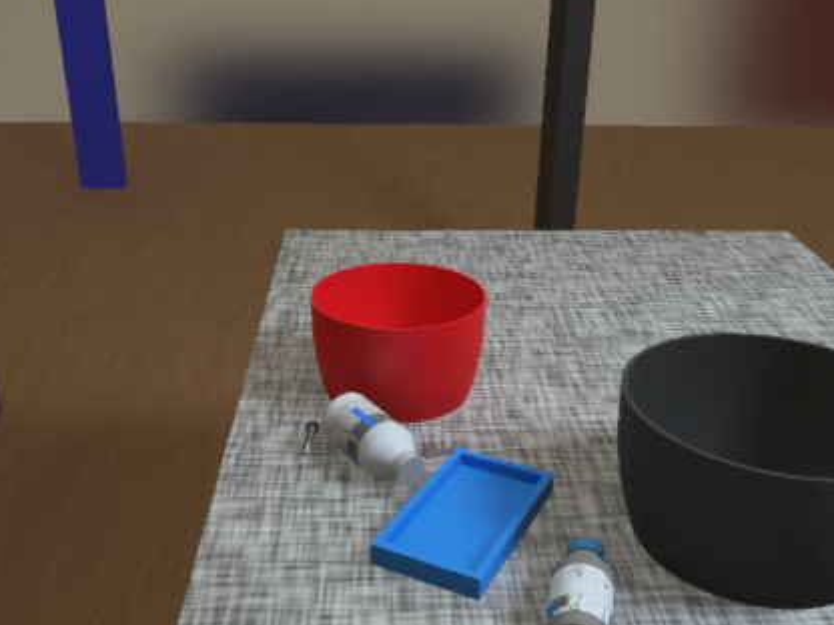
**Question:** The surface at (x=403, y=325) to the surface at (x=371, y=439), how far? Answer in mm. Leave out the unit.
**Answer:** 282

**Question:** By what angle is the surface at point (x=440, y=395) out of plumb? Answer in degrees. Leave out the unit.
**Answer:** 12

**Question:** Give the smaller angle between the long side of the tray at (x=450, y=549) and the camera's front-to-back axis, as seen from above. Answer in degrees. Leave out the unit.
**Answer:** 26

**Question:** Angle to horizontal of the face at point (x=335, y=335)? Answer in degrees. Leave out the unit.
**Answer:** 89

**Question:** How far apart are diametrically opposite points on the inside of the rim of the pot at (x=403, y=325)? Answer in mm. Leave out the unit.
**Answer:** 184

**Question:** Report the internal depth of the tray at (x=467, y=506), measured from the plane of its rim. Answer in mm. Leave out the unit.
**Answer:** 13

